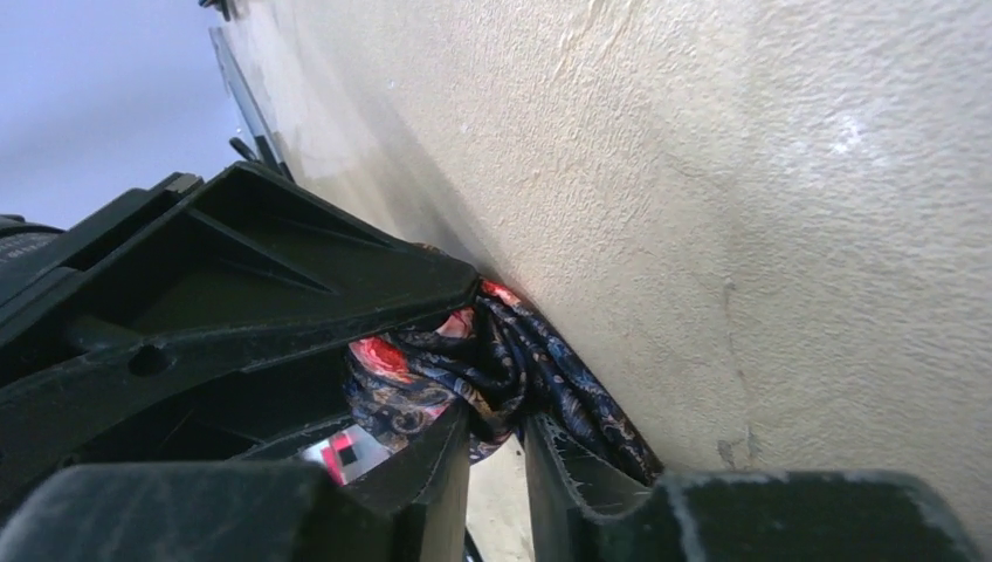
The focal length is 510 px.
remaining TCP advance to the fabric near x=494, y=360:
0.7 cm.
